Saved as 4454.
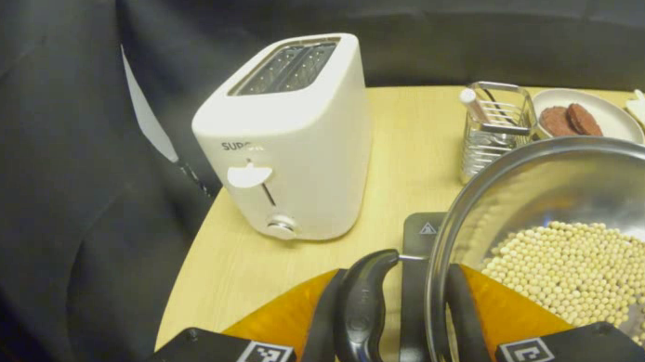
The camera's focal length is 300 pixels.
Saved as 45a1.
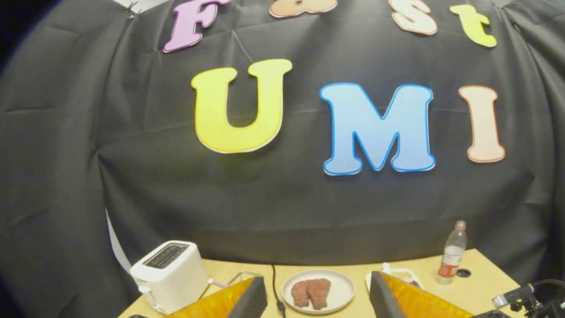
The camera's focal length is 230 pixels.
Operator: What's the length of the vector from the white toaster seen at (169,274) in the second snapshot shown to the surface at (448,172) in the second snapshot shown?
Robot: 905 millimeters
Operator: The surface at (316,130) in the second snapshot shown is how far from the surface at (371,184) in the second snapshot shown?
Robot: 255 millimeters
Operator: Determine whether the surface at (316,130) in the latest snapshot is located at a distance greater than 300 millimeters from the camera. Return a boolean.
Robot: true
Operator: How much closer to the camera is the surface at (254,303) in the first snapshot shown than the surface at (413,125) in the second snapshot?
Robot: 336 millimeters
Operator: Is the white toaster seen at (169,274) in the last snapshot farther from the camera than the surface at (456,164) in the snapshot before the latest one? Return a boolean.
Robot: true
